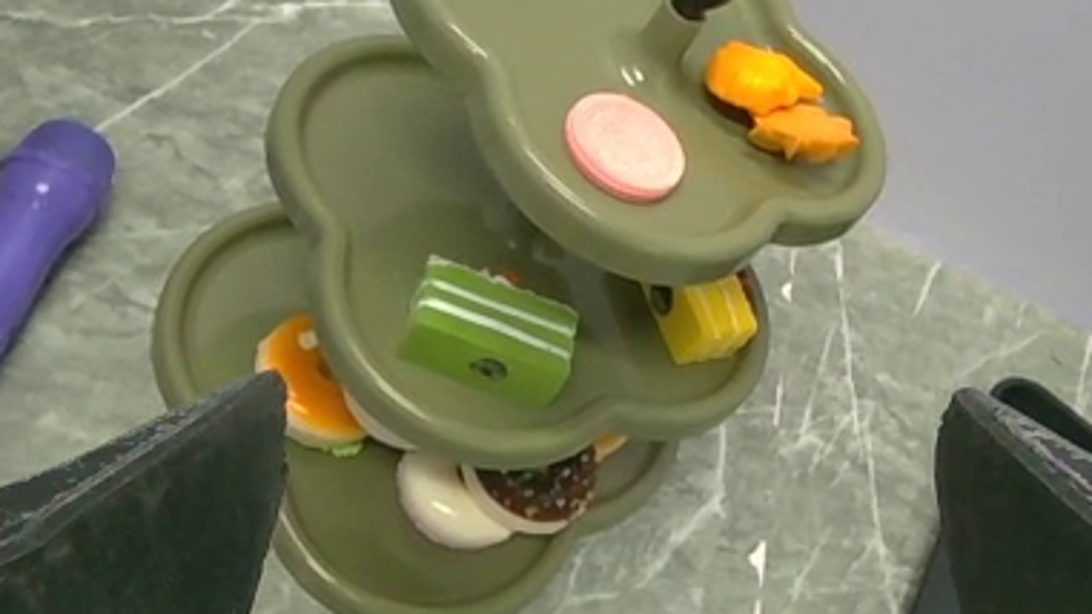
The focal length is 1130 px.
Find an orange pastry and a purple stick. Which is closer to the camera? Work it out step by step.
Orange pastry: pixel (749, 78), depth ≈ 42.2 cm
Purple stick: pixel (55, 179), depth ≈ 52.7 cm
Compare the depths: 42.2 < 52.7
Closer: orange pastry
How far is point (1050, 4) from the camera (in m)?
0.675
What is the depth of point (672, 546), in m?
0.620
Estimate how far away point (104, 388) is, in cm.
52.8
